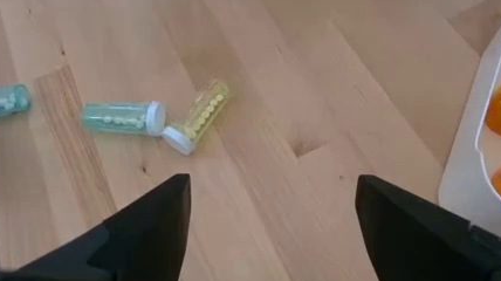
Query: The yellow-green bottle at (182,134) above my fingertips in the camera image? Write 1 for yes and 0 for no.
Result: 1
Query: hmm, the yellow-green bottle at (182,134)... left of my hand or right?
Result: left
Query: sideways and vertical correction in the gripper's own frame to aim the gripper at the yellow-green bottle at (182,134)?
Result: left by 5.9 cm, down by 5.1 cm
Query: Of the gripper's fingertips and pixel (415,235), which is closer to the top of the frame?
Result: the gripper's fingertips
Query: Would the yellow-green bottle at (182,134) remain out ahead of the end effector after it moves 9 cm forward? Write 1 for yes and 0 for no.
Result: 1
